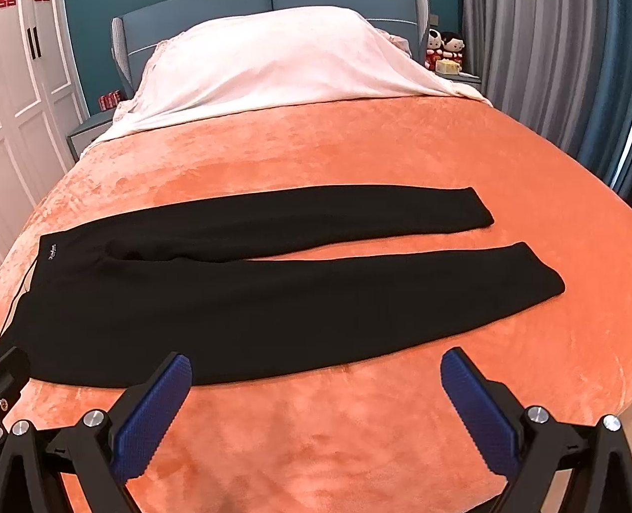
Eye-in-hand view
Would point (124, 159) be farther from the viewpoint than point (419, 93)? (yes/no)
no
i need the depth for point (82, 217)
0.571 m
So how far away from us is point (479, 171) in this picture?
0.631 m
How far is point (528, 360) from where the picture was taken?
0.283 m
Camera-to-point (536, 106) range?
1.220 m
